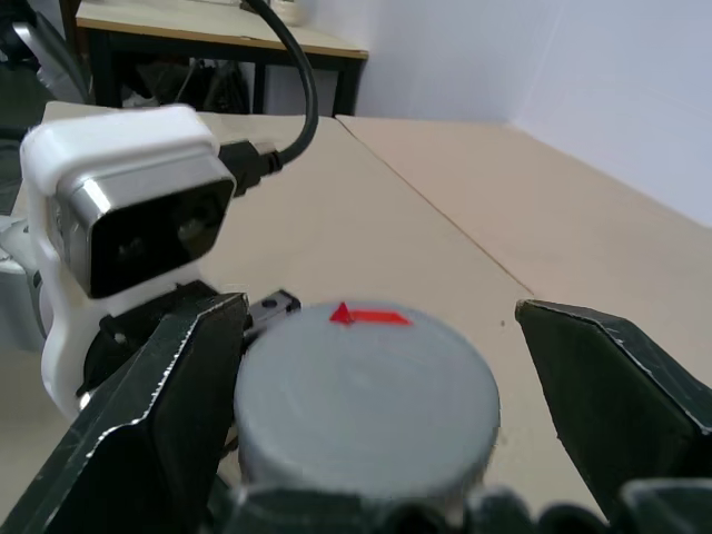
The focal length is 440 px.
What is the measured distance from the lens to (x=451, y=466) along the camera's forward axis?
0.208 ft

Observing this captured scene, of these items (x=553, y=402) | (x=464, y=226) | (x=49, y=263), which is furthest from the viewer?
(x=464, y=226)

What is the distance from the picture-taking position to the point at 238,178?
0.146 meters

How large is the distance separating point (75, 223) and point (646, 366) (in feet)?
0.377

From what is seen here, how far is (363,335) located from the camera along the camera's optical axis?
0.268ft

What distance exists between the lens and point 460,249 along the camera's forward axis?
428 mm

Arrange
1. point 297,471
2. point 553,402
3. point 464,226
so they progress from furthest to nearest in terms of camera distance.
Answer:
point 464,226, point 553,402, point 297,471

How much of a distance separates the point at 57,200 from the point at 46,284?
40 mm

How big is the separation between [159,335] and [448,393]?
4.9cm

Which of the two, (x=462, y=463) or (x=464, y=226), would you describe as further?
(x=464, y=226)

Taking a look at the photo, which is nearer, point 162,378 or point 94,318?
point 162,378

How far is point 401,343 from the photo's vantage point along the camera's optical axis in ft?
0.267

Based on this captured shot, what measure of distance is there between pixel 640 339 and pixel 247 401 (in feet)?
0.205

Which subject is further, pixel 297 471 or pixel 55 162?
pixel 55 162

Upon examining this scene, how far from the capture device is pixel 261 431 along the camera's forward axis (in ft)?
0.208

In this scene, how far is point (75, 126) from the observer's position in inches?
3.98

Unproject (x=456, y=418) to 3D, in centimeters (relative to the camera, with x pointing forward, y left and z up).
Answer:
(7.0, -1.7, -2.4)

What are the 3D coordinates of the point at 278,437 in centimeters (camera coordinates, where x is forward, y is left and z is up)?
(6.3, 1.0, -2.5)

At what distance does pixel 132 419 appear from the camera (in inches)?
2.26

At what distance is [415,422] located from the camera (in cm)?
6.8

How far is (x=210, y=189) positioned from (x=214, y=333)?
5.0 centimetres

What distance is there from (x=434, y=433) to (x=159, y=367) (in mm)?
43

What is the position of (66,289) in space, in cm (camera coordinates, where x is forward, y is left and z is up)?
(12.5, 8.2, -0.7)
